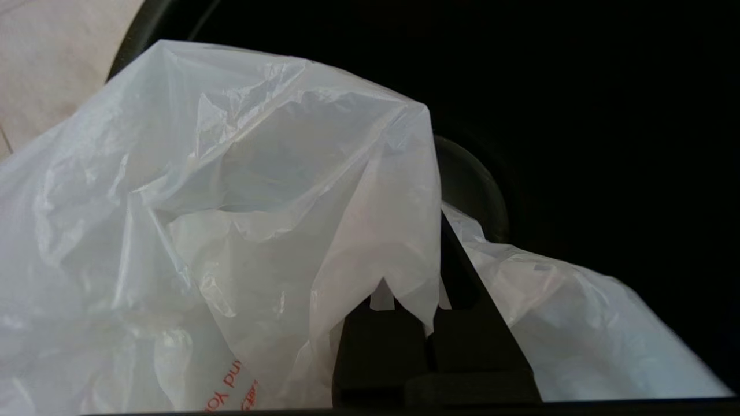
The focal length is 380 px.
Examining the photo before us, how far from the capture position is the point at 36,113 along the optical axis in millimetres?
400

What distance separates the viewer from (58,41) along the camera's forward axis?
408 mm

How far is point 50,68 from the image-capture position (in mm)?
405

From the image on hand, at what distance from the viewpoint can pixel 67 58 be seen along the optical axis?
0.406 meters

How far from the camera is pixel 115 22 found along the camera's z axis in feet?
1.349

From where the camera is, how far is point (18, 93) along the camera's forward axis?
0.401 m

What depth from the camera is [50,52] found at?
40.6 centimetres

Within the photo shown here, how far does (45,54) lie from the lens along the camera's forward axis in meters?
0.406

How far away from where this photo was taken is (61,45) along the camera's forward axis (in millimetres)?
408
